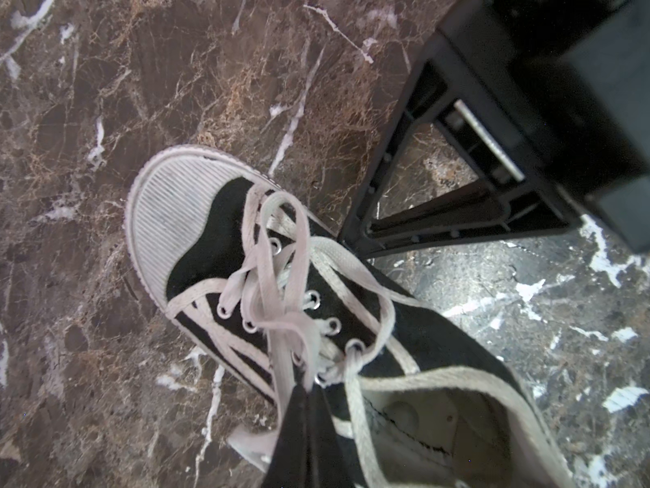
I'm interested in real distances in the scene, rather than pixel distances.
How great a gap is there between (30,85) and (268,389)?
0.770 feet

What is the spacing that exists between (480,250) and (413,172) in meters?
0.063

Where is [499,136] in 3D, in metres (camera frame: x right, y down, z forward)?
(0.046, -0.027, 0.076)

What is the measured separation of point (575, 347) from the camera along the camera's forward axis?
0.612ft

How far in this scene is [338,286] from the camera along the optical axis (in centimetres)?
12.6

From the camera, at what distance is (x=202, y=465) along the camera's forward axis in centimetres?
17.5

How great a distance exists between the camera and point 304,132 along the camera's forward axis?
17.4cm

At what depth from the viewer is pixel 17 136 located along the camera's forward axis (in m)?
0.164

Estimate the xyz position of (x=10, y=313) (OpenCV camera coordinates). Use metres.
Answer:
(-0.211, 0.043, 0.166)

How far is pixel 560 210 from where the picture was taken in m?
0.080

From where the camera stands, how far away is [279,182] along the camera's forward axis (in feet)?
0.571

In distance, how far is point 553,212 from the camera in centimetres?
8.2

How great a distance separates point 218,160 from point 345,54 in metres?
0.106

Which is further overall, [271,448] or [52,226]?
[52,226]

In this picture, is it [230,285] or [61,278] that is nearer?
[230,285]

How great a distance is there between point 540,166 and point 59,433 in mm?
288

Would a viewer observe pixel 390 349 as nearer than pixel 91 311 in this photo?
Yes
